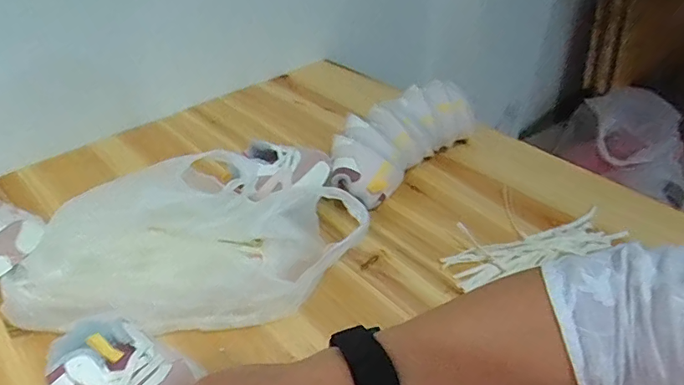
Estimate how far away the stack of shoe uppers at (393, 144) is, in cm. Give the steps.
Opposite edges: (330, 185), (457, 87)
True size ≈ 22.6 cm
Size in the image = √((457 − 330)² + (185 − 87)²) = 160 px
Focal length ≈ 470 px
Depth = focal length × true size ÷ size in the image = 470 × 22.6 ÷ 160 = 66.4 cm
